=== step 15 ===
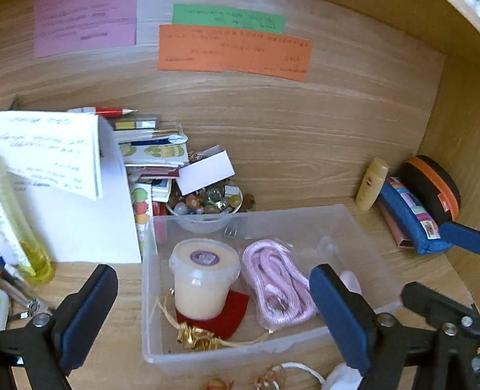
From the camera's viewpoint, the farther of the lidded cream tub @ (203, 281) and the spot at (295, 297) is the spot at (295, 297).
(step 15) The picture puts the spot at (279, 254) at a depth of 12.3 inches.
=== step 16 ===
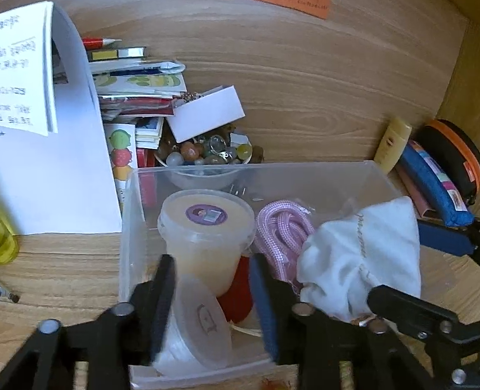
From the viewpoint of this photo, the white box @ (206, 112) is 9.0 inches away.
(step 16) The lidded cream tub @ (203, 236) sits 6.0 inches from the camera.
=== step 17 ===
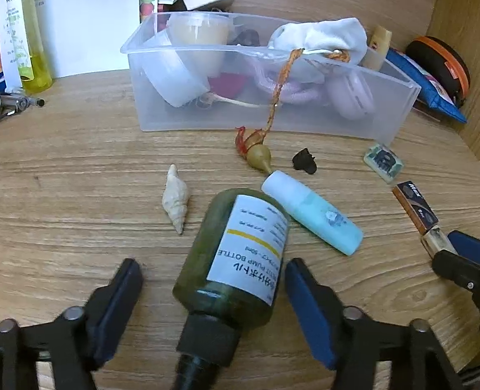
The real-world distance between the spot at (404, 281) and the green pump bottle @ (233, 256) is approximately 5.0 inches.
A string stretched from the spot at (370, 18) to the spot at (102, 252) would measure 21.6 inches.
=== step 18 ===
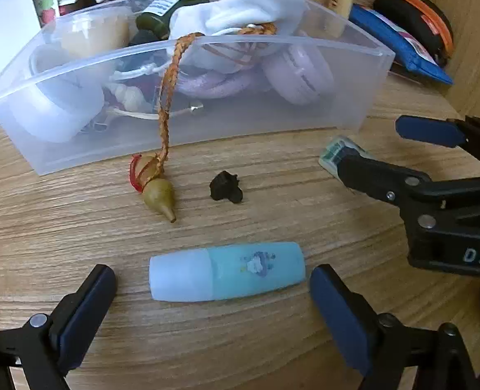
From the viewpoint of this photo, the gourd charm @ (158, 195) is 4.9 inches away.
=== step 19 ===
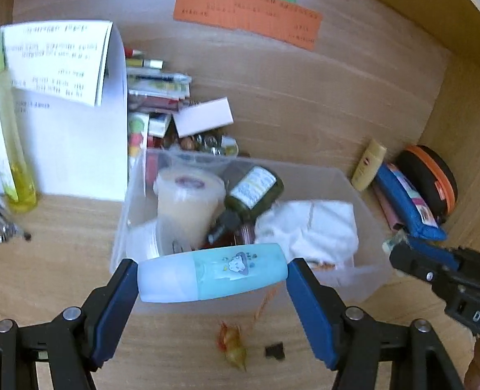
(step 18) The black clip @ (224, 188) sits 5.5 inches from the camera.
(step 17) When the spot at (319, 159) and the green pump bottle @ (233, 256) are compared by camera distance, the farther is the spot at (319, 159).
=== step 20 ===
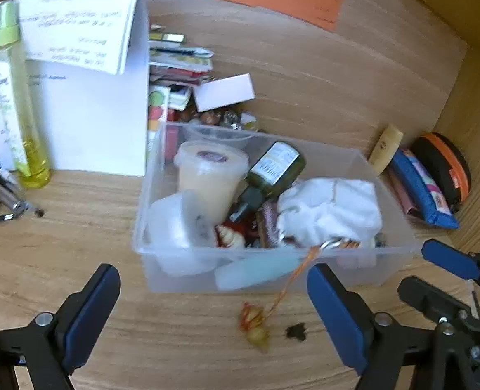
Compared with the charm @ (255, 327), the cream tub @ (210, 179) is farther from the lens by 1.2 inches.
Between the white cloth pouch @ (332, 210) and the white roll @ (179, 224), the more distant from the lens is the white cloth pouch.
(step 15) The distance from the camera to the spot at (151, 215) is 11.0 inches.
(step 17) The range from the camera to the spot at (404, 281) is 5.4 inches.
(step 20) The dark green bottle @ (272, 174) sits 9.1 inches from the camera.
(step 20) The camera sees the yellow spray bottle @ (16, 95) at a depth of 6.2 inches.
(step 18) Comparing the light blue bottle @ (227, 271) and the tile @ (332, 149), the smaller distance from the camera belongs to the light blue bottle.
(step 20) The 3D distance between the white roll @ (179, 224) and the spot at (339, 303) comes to 4.5 inches.
